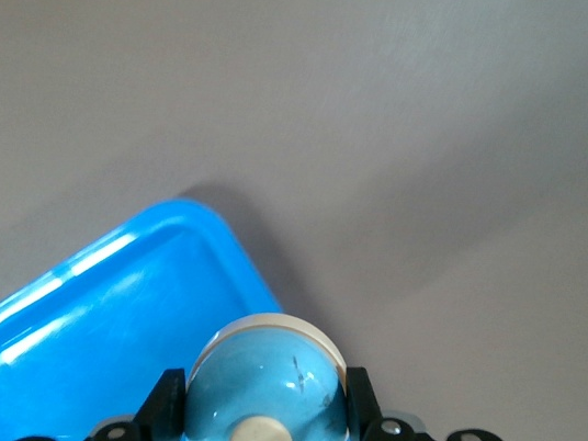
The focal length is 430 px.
Point to a light blue bell, then give the depth in cm.
Answer: x=264, y=406, 12.9 centimeters
I want to know how far point x=0, y=166 is from the camera. Measure in cm. Leave out the unit.
Answer: 28.6
Can you tell how far point x=248, y=234 is from the camera? Measure in cm. Leave out the unit.
Answer: 28.9
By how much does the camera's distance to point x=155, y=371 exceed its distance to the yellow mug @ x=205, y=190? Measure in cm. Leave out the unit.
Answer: No yellow mug in this image
